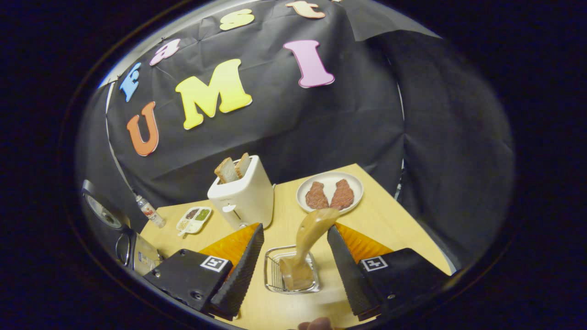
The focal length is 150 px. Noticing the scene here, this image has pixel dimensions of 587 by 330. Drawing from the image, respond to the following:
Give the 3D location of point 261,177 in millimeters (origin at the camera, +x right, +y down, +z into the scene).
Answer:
(-98, 32, 427)

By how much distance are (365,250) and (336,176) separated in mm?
419

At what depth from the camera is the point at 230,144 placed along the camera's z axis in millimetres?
600

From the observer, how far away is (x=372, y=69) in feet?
1.618

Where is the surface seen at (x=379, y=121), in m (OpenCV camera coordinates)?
(0.432, -0.266, 0.626)

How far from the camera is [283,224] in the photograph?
37.0 cm

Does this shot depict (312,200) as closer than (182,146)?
Yes

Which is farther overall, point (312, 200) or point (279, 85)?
point (279, 85)

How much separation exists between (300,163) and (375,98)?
53.9 cm

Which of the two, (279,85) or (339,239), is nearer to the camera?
(339,239)

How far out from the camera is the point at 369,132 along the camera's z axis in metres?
0.654

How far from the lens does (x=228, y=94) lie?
0.523 m

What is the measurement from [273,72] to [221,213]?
2.072 ft

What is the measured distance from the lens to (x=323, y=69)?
0.510m

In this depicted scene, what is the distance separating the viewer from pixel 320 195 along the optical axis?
1.386ft

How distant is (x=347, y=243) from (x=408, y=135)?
819 mm

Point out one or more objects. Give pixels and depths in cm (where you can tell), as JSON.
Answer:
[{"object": "toaster", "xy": [243, 195], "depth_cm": 31.3}, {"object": "chopstick holder", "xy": [274, 275]}, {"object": "plate", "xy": [328, 184], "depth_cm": 47.6}]

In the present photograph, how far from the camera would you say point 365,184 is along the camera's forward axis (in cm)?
42.9
